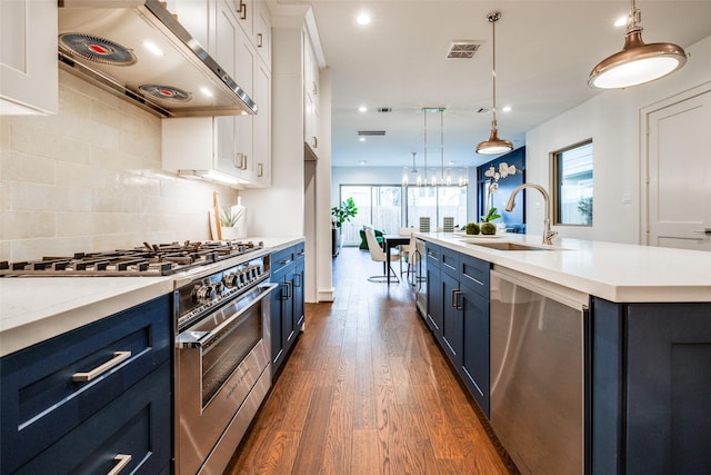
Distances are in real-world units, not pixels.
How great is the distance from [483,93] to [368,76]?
5.86 ft

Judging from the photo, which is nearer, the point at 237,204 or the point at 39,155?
the point at 39,155

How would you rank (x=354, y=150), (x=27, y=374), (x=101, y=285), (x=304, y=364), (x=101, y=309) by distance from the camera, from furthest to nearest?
(x=354, y=150)
(x=304, y=364)
(x=101, y=285)
(x=101, y=309)
(x=27, y=374)

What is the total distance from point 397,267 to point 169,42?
21.5ft

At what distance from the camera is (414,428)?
66.1 inches

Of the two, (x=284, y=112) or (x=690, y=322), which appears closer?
(x=690, y=322)

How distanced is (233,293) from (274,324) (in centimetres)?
71

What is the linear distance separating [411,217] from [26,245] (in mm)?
11227

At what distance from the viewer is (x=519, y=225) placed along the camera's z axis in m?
8.77

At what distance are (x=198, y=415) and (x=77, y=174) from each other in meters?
1.04

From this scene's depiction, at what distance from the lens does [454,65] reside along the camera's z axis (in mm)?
4145

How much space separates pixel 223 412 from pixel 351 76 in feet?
13.6

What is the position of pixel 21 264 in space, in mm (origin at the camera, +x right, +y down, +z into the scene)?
(-964, 77, 1031)

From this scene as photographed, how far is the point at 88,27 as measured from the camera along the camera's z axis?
3.68ft

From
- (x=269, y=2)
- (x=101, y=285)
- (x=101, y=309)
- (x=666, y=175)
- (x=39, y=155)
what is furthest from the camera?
(x=666, y=175)

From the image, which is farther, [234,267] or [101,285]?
[234,267]

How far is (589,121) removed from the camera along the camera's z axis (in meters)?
5.39

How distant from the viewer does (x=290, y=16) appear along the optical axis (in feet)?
10.2

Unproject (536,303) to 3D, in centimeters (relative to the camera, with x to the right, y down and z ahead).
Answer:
(58, 21, 115)

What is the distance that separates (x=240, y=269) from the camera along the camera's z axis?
150cm

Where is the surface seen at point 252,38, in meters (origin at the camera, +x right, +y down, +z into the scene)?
(-0.75, -1.46, 2.62)

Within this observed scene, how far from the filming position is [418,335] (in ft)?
10.00

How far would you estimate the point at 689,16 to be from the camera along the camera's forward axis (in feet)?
10.5
